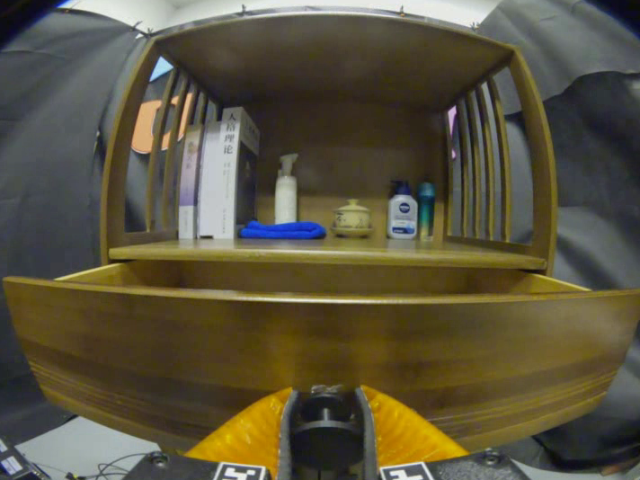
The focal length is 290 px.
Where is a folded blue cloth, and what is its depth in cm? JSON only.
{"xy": [282, 230], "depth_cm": 47.6}
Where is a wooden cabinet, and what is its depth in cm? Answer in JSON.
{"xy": [324, 171], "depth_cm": 59.8}
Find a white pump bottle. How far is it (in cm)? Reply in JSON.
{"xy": [286, 189], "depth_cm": 55.8}
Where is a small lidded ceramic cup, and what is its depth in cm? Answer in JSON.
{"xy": [351, 216], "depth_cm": 53.7}
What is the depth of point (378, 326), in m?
0.135
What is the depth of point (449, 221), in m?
0.591
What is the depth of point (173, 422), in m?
0.141
